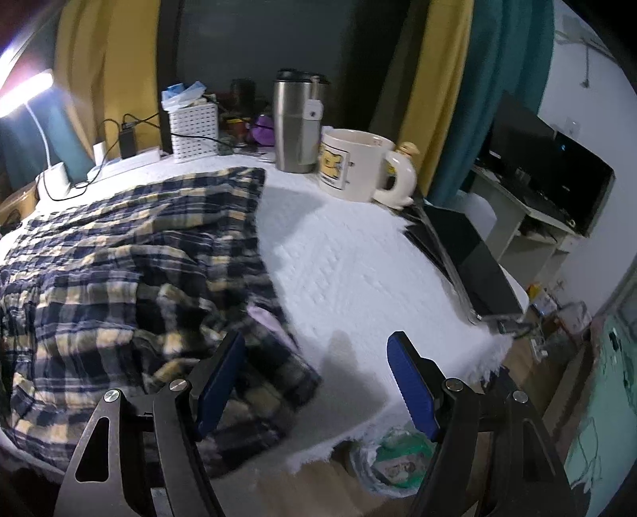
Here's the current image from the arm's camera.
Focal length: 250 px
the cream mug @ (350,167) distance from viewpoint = 0.28 metres
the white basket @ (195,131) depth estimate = 0.37 metres
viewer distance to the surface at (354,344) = 0.16 metres
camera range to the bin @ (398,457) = 0.45 metres
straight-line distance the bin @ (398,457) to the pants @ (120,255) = 0.66 metres
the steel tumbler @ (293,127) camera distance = 0.31 metres
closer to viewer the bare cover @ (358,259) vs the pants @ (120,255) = the pants
